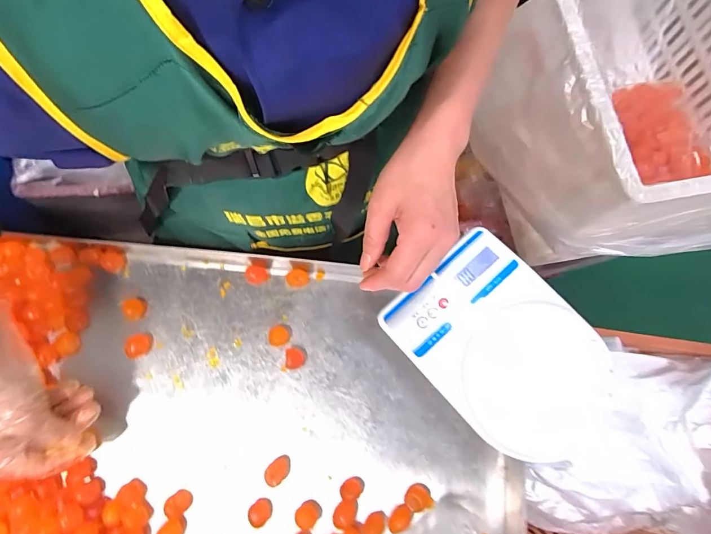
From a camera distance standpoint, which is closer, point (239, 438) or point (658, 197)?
point (658, 197)

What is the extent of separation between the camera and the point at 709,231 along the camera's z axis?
1.321 ft

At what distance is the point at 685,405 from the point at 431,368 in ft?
1.281

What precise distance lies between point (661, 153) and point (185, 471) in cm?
73.8

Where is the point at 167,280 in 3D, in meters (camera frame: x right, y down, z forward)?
(-0.230, 0.017, 0.488)

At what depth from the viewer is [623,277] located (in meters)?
1.506

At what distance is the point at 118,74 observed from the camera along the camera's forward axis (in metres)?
0.181

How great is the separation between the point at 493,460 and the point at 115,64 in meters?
0.468

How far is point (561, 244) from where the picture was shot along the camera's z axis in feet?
1.591

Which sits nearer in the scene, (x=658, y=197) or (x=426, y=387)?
(x=658, y=197)

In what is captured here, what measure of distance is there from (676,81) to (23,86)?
31.83 inches

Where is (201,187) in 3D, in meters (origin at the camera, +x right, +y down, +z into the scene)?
(-0.136, -0.070, 0.351)

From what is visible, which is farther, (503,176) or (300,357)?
(503,176)

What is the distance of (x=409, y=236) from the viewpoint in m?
0.298

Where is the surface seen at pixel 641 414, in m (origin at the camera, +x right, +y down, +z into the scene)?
(0.399, 0.205, 0.558)

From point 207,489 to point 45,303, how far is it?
28.8 cm

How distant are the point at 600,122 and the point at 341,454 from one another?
1.394ft

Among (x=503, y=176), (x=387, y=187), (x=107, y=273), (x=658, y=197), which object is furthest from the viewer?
(x=503, y=176)

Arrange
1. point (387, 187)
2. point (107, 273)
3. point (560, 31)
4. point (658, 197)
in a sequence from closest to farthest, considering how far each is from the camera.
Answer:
point (387, 187), point (658, 197), point (560, 31), point (107, 273)

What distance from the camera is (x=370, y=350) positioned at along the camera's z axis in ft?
1.528

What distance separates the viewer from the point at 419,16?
0.199 metres

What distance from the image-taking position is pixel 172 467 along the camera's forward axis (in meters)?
0.443

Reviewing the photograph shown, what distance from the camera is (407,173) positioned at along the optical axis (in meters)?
0.304
